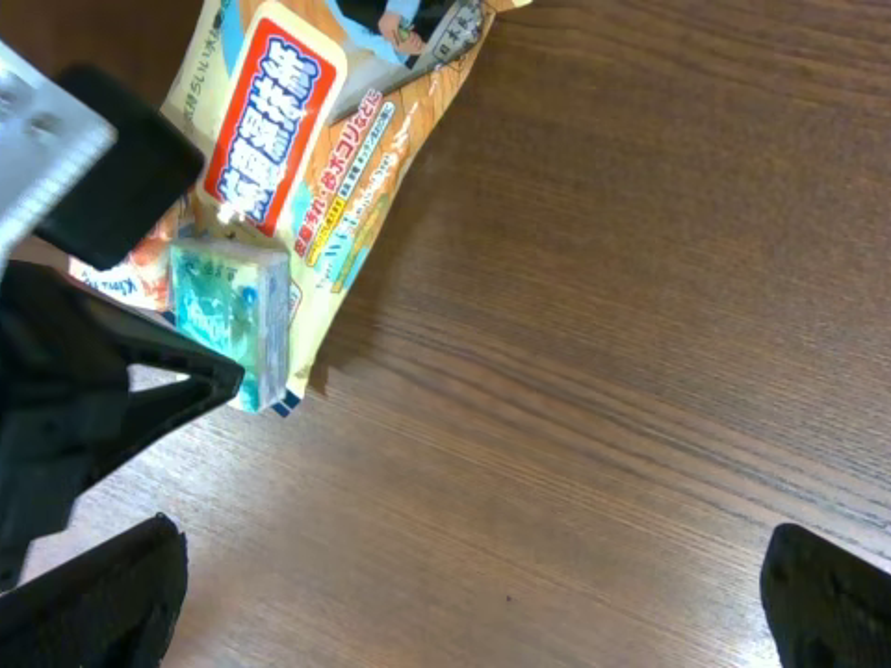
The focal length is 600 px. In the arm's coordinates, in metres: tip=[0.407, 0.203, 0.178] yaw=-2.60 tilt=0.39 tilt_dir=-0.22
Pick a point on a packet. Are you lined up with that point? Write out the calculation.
Packet: pixel (318, 82)
Where the gripper would land: (590, 346)
Offset right in the picture ≈ -0.109 m
Offset up in the picture ≈ 0.109 m
Picture right, in the arm's axes = (cos(yaw), sin(yaw)) = (cos(-2.60), sin(-2.60)) = (-0.857, -0.516)
Picture up, in the arm's axes = (-sin(yaw), cos(yaw)) = (0.516, -0.857)
Move = offset right × picture right + offset up × picture up = -0.109 × (-0.857, -0.516) + 0.109 × (0.516, -0.857) = (0.150, -0.037) m
Goal = tip + move = (0.407, 0.203) + (0.150, -0.037) = (0.557, 0.166) m
Length of the move = √(0.150² + (-0.037)²) = 0.154 m
Lined up (within 0.02 m)? 0.154 ≥ 0.02, so no
